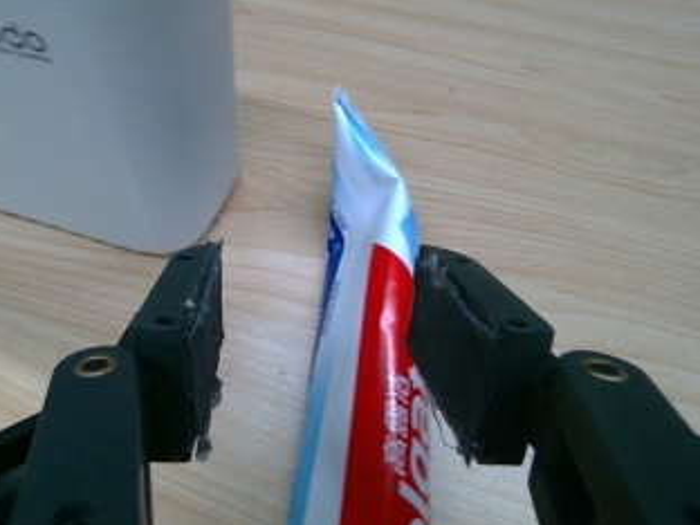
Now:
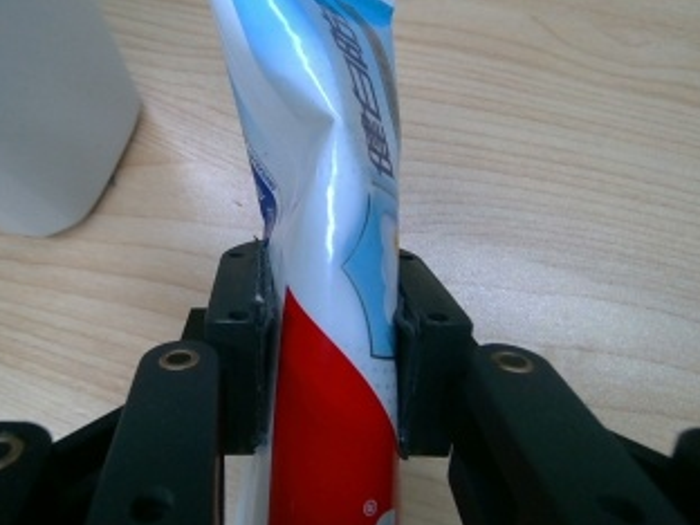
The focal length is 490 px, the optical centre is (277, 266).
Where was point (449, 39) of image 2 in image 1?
[465, 142]
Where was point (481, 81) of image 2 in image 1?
[491, 170]
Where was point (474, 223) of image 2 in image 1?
[500, 260]
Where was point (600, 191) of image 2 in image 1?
[589, 243]
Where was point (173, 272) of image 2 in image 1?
[268, 286]
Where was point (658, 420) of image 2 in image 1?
hidden
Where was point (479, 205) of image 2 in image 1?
[501, 249]
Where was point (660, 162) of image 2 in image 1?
[628, 227]
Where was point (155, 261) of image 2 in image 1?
[253, 278]
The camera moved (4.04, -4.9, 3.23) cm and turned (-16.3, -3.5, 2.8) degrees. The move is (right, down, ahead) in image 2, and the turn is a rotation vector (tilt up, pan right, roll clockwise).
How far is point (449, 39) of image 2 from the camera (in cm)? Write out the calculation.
In image 1: (465, 142)
Lens distortion: small
Corrected for the turn = (465, 142) rotated by (16.3, 3.5, -2.8) degrees = (517, -41)
Shift in y = -41 - 39 = -80 px
Pixels from centre = -41 - 266 = -307 px
Depth = (focal length * move down - pixels from centre * move ahead) / shift = (490 * (-4.9) - (-307) * 3.23) / (-80) = (-2401 - (-991.61)) / (-80) = -1409.39 / (-80) = 17.6 cm
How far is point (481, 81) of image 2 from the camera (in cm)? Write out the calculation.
In image 1: (491, 170)
Lens distortion: small
Corrected for the turn = (491, 170) rotated by (16.3, 3.5, -2.8) degrees = (545, -7)
Shift in y = -7 - 81 = -88 px
Pixels from centre = -7 - 266 = -273 px
Depth = (focal length * move down - pixels from centre * move ahead) / shift = (490 * (-4.9) - (-273) * 3.23) / (-88) = (-2401 - (-881.79)) / (-88) = -1519.21 / (-88) = 17.3 cm
